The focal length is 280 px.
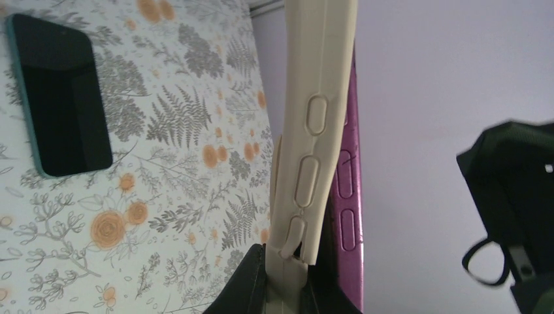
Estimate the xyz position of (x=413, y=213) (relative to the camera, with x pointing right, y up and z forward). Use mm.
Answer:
(350, -148, 727)

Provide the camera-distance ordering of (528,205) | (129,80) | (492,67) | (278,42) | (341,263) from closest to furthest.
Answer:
(341,263), (528,205), (129,80), (492,67), (278,42)

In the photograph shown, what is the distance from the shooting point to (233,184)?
0.55 meters

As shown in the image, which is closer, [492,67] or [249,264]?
[249,264]

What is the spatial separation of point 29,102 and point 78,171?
0.07 metres

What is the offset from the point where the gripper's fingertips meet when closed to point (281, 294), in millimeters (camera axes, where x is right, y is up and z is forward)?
(-1, 0, -25)

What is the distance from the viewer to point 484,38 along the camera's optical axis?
627 mm

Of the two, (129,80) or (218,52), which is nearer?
(129,80)

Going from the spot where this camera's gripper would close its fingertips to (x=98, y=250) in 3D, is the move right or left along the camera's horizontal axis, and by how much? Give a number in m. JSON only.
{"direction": "left", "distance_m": 0.187}

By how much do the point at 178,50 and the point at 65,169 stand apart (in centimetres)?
26.4

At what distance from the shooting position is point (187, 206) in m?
0.42

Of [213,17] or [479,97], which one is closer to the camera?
[213,17]

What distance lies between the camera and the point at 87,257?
27.7 cm

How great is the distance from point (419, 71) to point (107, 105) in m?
0.66

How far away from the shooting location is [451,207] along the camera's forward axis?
0.70m

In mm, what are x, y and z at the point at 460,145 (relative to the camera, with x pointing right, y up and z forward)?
(436, 25, 672)

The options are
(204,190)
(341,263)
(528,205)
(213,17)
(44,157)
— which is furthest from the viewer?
(213,17)

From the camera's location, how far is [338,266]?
7.2 cm

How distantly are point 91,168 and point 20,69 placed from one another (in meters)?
0.10

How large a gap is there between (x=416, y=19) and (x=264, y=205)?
568 mm

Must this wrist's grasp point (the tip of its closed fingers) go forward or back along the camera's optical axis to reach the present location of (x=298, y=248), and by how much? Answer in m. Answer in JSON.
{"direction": "back", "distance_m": 0.029}

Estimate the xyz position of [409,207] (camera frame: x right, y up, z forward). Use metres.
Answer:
(0.339, -0.131, 0.729)

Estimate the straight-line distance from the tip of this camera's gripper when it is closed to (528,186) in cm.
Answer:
20.9

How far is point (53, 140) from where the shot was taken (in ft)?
0.84

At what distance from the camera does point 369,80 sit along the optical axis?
2.363 feet

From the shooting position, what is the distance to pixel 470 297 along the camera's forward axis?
2.310ft

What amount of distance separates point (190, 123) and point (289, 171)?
1.387 feet
